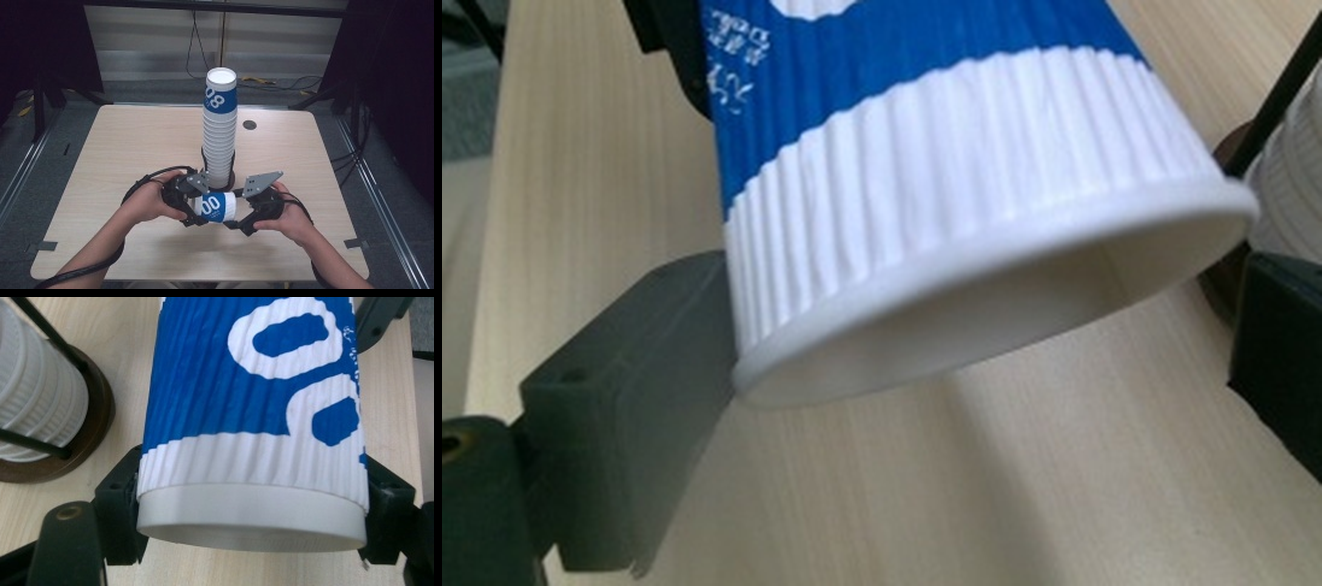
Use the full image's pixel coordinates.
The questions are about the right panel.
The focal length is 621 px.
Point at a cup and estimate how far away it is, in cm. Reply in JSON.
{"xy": [924, 146], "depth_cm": 6.5}
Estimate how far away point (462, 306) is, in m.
0.293
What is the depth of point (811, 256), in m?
0.067
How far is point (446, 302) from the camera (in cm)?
29.4
